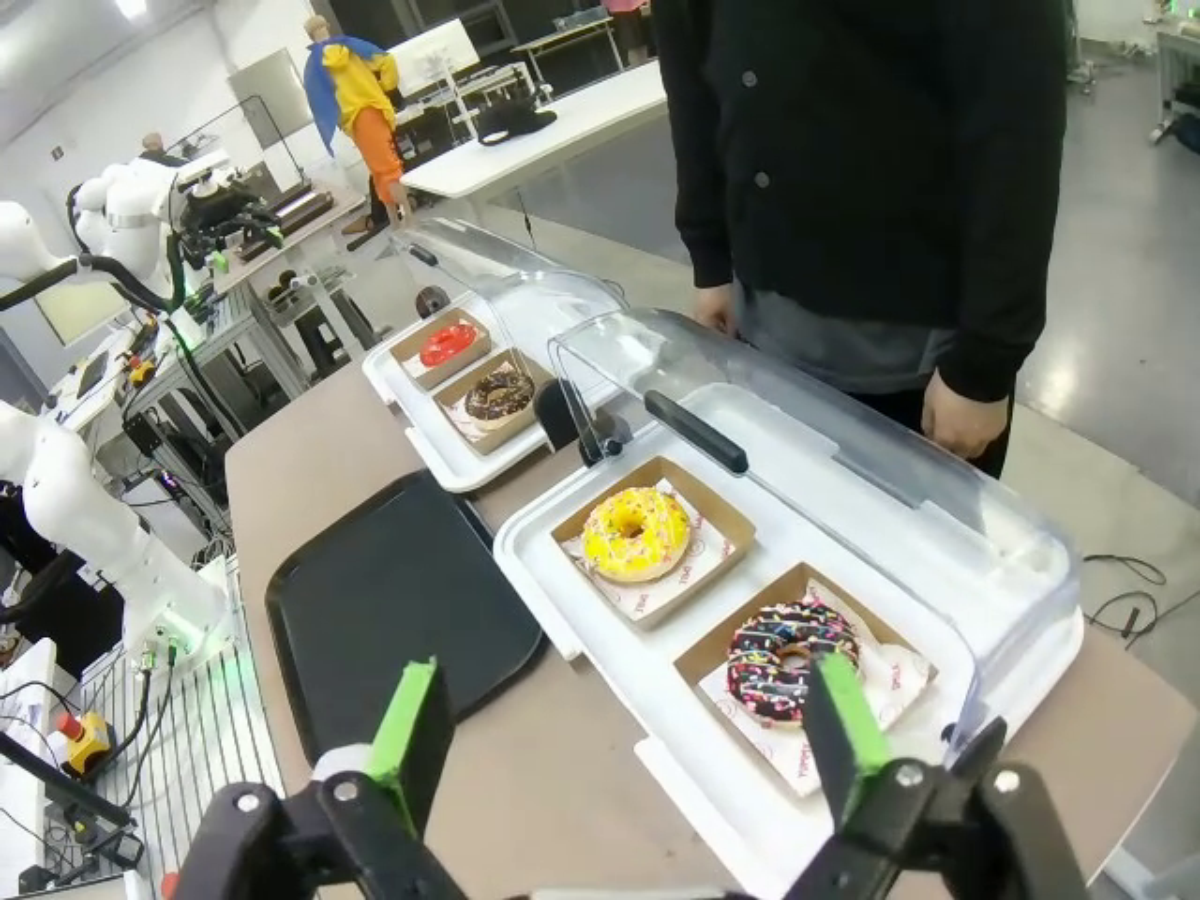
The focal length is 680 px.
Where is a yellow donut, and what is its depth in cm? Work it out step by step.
Position in the image: (640, 533)
Edges: (584, 535), (689, 535)
Size in pixels = 689 − 584 = 105 px
Actual size ≈ 9.1 cm
Depth = focal length × actual size ÷ size in pixels = 680 × 9.1 ÷ 105 = 58.9 cm
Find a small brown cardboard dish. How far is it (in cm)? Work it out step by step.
Position in the image: (709, 505)
Edges: (595, 587), (712, 491)
Size in pixels = √((712 − 595)² + (587 − 491)²) = 151 px
Actual size ≈ 13.1 cm
Depth = focal length × actual size ÷ size in pixels = 680 × 13.1 ÷ 151 = 59.0 cm
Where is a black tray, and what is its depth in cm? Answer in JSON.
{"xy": [398, 582], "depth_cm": 67.8}
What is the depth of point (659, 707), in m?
0.477
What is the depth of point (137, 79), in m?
3.813
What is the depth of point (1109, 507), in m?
1.247
